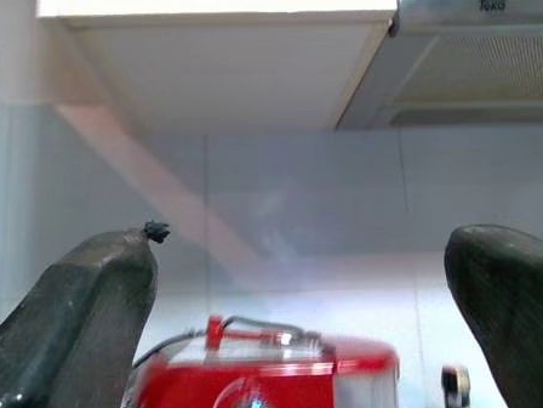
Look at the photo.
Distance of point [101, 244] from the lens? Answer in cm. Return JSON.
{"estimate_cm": 8.1}
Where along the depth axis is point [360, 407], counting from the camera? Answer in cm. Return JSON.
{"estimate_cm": 47.2}
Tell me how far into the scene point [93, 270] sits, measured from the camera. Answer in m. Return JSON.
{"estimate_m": 0.072}
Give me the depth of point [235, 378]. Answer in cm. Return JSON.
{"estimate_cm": 44.7}
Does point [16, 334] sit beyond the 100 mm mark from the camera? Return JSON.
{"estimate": false}
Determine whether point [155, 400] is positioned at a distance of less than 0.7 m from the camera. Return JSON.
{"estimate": true}
